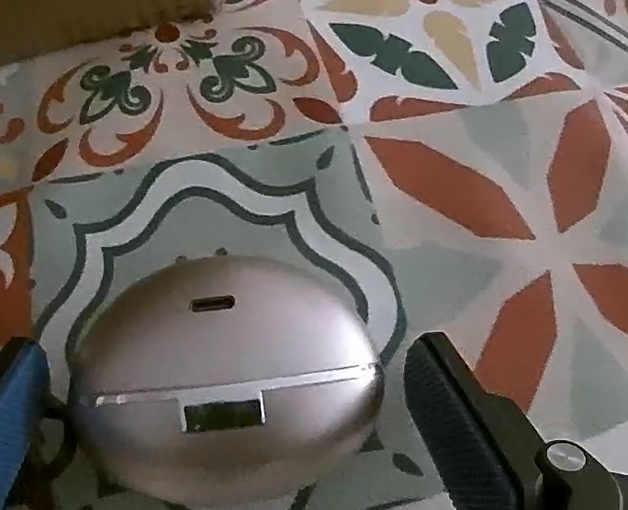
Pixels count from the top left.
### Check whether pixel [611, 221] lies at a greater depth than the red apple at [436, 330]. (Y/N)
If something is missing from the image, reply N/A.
N/A

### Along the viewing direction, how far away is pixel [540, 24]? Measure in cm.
around 18 centimetres

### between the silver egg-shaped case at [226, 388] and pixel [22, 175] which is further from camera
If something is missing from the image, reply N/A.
pixel [22, 175]

